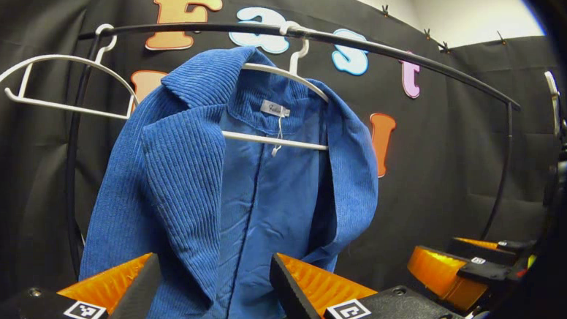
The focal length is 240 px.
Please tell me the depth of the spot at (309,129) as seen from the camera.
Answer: 35.7cm
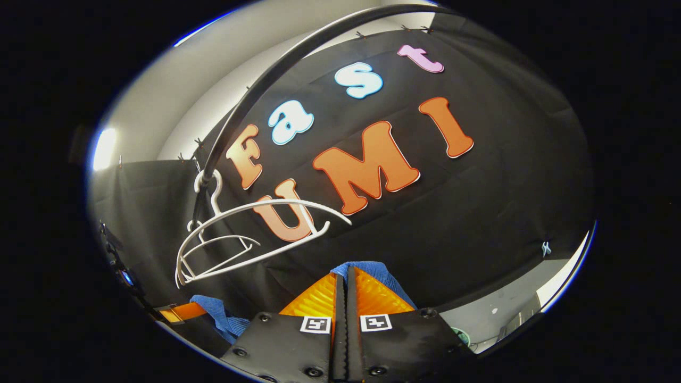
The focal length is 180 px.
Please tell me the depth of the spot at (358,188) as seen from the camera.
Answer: 71.0cm
